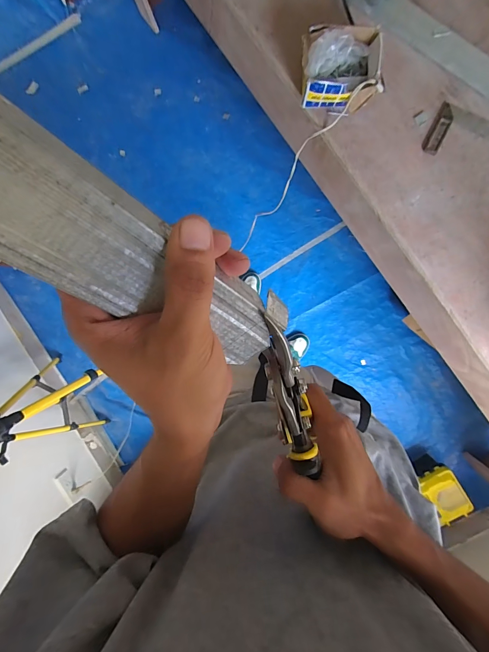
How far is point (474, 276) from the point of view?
699 mm

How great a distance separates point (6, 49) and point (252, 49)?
1360 mm

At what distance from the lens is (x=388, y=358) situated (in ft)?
4.75

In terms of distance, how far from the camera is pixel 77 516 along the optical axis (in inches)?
11.00

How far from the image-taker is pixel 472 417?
1326 millimetres

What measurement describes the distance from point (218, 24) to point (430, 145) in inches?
24.58

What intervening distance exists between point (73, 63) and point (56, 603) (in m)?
1.88

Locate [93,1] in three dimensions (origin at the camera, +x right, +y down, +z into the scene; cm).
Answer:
(-64.9, -138.9, 137.8)

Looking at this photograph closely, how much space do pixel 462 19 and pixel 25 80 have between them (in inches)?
63.79

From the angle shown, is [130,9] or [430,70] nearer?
[430,70]

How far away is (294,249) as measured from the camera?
1.42m

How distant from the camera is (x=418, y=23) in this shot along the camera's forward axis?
2.161 ft

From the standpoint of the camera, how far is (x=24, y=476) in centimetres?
90.6

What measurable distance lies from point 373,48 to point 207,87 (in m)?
1.01

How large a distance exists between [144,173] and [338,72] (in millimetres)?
1004

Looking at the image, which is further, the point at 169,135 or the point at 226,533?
the point at 169,135

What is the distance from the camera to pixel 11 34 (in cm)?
140.4

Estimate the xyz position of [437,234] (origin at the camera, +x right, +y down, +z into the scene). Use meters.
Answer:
(0.419, -0.200, 0.699)

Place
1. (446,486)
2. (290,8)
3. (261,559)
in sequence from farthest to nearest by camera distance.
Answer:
(446,486) > (290,8) > (261,559)

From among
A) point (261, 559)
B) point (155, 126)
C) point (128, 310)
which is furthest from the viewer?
point (155, 126)

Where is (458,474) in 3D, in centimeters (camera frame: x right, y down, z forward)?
(97.2, 67.5, 145.8)

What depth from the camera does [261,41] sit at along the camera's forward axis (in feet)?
2.27

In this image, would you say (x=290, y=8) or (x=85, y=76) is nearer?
(x=290, y=8)
